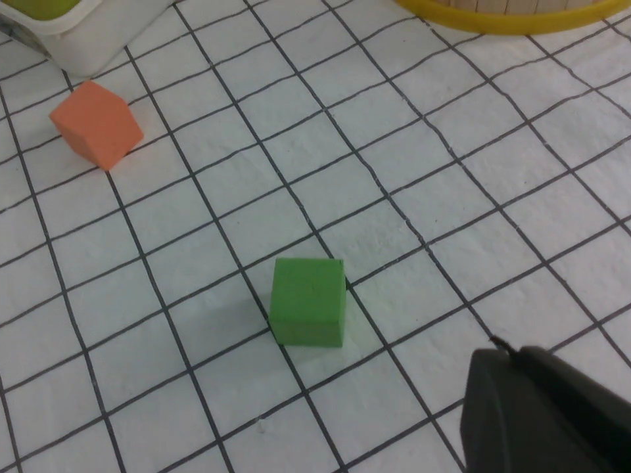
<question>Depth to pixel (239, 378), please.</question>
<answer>0.312 meters.</answer>
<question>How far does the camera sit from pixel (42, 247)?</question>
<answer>0.363 meters.</answer>
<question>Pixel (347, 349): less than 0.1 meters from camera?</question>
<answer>No.</answer>
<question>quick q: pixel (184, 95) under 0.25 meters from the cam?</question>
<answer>No.</answer>
